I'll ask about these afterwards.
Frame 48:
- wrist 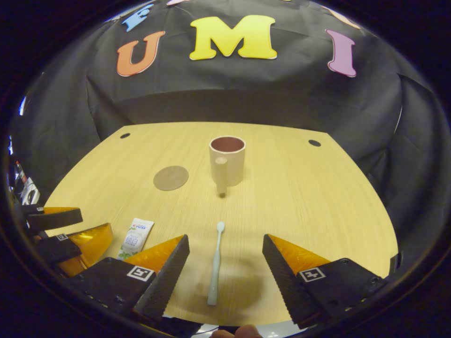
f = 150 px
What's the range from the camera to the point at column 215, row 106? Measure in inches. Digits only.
24.6
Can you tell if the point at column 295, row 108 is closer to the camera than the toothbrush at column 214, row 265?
No.
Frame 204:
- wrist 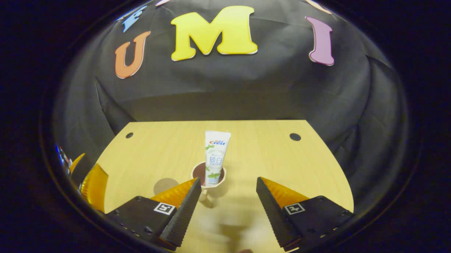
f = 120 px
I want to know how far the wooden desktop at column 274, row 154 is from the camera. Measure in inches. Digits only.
14.3
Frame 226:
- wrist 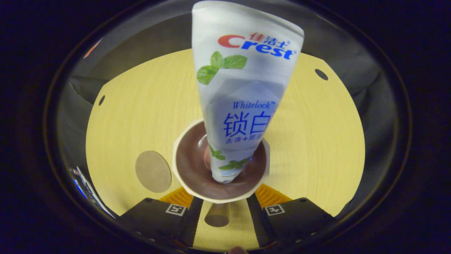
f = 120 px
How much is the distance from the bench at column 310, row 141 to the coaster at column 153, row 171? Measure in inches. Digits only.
11.5
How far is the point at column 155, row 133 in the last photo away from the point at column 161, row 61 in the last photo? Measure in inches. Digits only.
10.3
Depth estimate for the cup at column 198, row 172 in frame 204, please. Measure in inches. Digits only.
9.6
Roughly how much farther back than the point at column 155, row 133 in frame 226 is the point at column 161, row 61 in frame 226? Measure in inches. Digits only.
1.9
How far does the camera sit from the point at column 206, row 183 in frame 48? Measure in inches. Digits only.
13.7
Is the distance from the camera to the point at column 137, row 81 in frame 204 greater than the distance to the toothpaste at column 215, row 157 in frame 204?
Yes.
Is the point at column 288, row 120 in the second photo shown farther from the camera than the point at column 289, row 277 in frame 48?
Yes.
